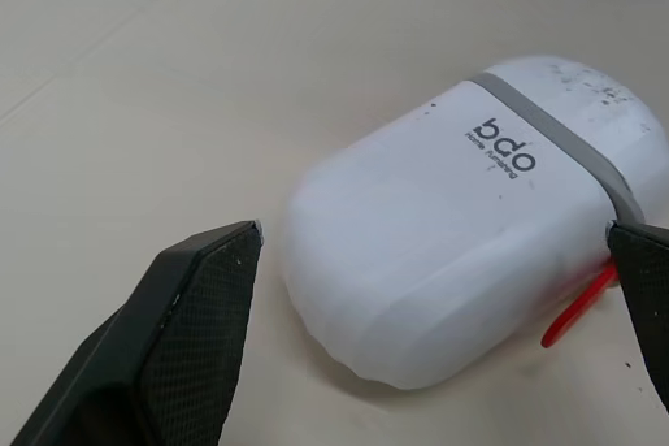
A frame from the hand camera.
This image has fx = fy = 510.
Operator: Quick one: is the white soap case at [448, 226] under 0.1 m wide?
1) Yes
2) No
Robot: 1)
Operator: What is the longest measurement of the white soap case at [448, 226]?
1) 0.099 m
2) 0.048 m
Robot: 1)
